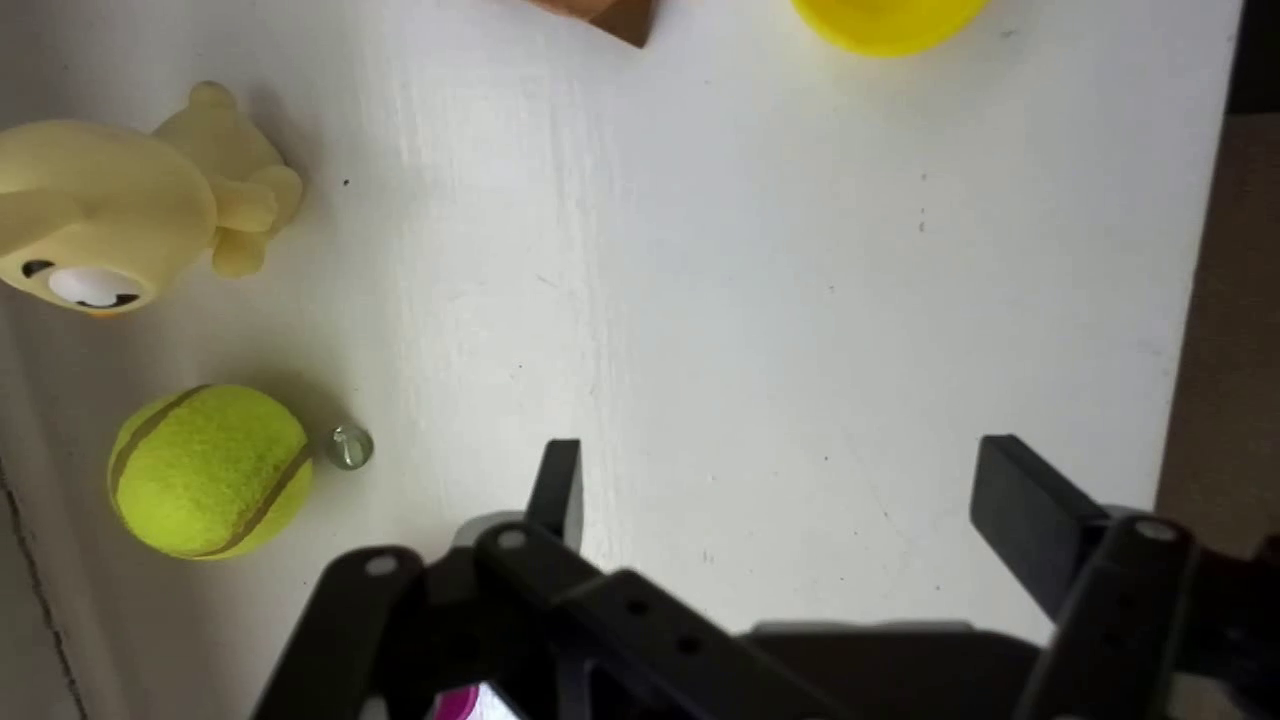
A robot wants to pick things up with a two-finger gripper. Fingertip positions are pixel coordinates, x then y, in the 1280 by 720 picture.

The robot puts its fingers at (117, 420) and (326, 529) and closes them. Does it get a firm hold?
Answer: Yes

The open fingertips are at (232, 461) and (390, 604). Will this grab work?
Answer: No

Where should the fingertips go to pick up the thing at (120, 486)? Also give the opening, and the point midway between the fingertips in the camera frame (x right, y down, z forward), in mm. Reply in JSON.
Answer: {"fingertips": [[124, 384], [326, 530]], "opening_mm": 89, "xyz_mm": [-151, 33, 266]}

